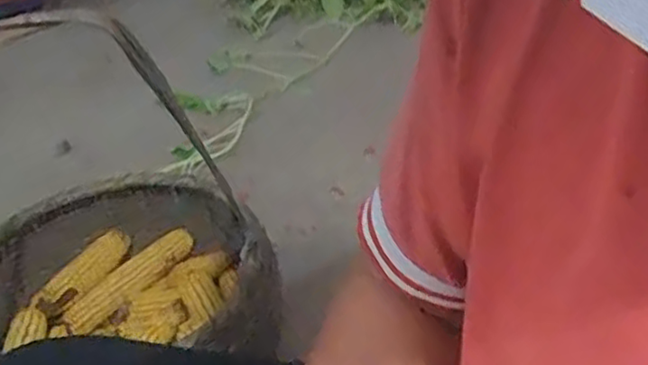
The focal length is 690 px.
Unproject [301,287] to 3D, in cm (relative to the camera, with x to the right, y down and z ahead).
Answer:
(-3.8, 18.0, 117.4)

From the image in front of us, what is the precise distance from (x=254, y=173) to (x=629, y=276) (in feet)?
4.406

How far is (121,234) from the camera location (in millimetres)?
1032

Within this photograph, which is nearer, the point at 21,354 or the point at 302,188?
the point at 21,354

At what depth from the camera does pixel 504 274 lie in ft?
0.822

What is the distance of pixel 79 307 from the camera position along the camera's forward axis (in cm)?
101.6

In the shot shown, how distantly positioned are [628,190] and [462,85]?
0.078 meters

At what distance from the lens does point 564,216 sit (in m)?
0.219

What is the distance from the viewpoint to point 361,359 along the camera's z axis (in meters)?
0.348

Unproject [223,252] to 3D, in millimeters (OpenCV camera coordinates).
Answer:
(-149, 104, 1018)

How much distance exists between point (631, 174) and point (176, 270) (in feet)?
2.917

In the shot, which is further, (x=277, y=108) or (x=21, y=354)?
(x=277, y=108)

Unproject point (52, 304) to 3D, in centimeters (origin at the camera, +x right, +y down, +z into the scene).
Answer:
(-39.2, 17.7, 99.2)

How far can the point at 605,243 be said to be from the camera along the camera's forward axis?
207 mm

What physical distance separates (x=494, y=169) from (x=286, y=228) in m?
1.107

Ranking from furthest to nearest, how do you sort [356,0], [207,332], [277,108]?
1. [356,0]
2. [277,108]
3. [207,332]

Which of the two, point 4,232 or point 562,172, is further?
point 4,232

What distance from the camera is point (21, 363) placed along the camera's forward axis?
1.618 feet

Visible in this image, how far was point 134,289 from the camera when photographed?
1.040m

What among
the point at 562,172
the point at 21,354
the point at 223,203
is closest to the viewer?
the point at 562,172

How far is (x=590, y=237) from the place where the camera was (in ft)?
0.690

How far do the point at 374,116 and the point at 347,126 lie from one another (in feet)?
0.302

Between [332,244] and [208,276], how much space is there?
0.381 meters
